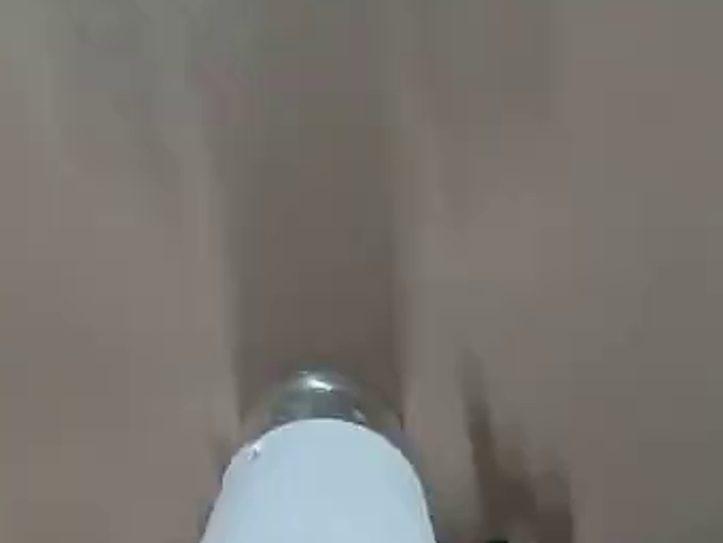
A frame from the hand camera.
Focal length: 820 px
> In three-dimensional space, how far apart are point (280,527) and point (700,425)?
207 mm
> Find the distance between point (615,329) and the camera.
301 mm
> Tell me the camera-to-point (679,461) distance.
307 mm
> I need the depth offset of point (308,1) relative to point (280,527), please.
129 mm
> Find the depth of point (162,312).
295 mm
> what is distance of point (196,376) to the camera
298 mm
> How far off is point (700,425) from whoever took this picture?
306 mm
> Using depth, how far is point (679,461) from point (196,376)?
184 mm
